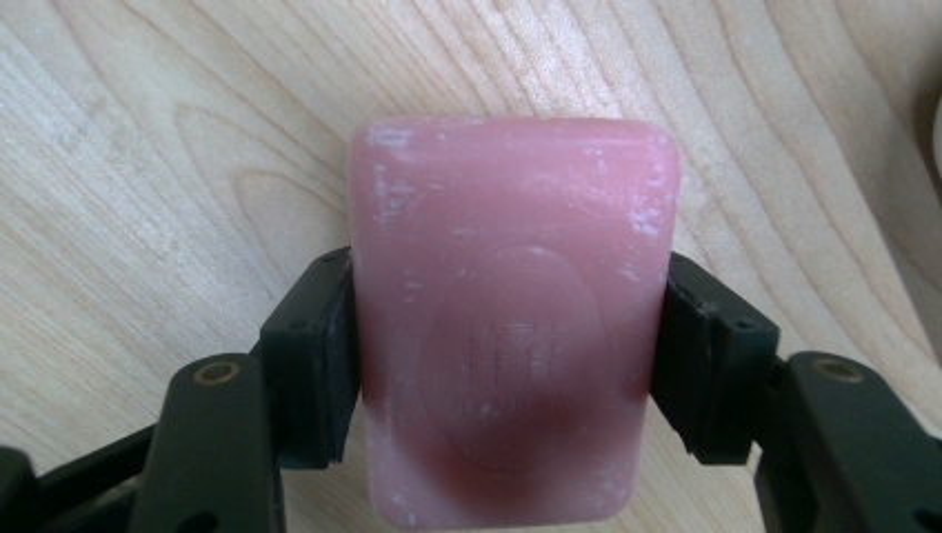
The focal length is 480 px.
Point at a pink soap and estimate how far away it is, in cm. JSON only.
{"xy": [512, 323], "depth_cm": 6.9}
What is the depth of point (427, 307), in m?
0.068
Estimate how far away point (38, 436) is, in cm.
10.7
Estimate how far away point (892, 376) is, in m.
0.123
